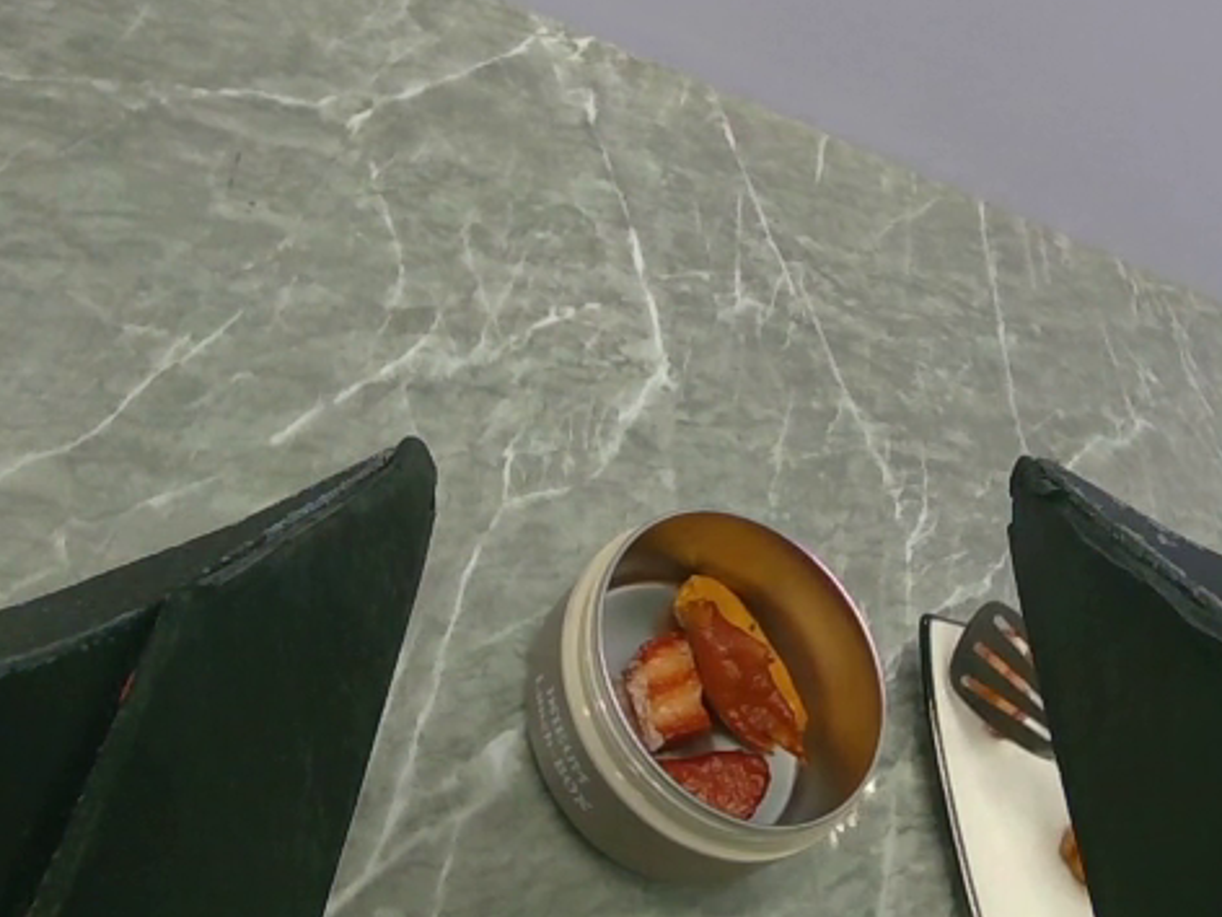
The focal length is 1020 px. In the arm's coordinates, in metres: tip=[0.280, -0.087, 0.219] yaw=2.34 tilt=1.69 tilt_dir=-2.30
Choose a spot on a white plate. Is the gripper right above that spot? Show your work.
White plate: pixel (1005, 801)
Spot straight below the gripper: (323, 903)
Gap right in the picture ≈ 0.241 m
Gap up in the picture ≈ 0.078 m
Picture right, in the arm's axes = (cos(yaw), sin(yaw)) = (cos(2.34), sin(2.34)) = (-0.696, 0.718)
Picture up, in the arm's axes = (-sin(yaw), cos(yaw)) = (-0.718, -0.696)
Move = gap right × picture right + gap up × picture up = 0.241 × (-0.696, 0.718) + 0.078 × (-0.718, -0.696) = (-0.224, 0.119) m
Goal = tip + move = (0.280, -0.087) + (-0.224, 0.119) = (0.056, 0.032) m
Length of the move = √((-0.224)² + 0.119²) = 0.254 m
Lined up (within 0.02 m)? 0.254 ≥ 0.02, so no
